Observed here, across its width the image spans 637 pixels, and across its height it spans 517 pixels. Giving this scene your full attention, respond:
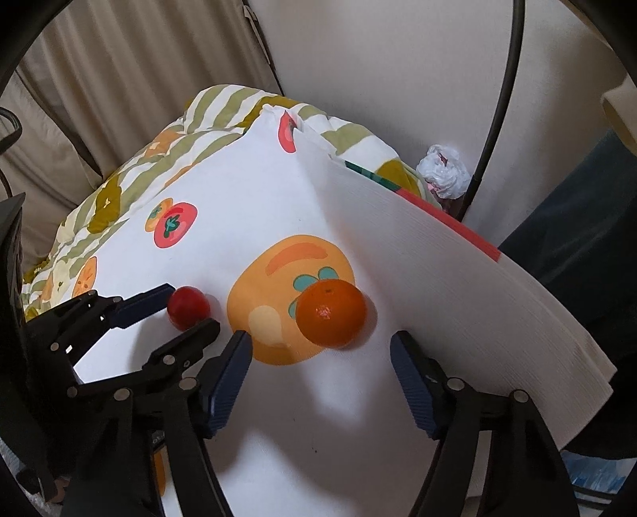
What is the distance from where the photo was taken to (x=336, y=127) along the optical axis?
1.586 ft

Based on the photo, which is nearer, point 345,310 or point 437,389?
point 437,389

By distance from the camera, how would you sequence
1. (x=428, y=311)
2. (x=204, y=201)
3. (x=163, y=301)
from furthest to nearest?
(x=204, y=201)
(x=163, y=301)
(x=428, y=311)

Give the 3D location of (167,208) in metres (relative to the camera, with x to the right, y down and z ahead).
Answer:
(-0.180, -0.076, 0.242)

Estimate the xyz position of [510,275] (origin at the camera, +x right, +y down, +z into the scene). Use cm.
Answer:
(6.4, 0.1, 6.3)

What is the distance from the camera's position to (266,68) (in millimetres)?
920

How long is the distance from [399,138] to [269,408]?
803mm

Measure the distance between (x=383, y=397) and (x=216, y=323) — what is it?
11.4 centimetres

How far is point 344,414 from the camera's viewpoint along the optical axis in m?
0.12

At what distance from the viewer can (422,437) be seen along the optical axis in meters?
0.10

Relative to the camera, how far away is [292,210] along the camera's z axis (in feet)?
0.63

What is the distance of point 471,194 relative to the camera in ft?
1.26

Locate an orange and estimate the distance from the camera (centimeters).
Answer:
[331, 312], 11.7 centimeters

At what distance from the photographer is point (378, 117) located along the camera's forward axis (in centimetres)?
67.9

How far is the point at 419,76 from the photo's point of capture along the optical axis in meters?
0.43

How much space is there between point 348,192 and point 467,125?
1.819ft

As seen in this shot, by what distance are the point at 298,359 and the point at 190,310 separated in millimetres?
78

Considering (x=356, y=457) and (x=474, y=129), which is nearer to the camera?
(x=356, y=457)
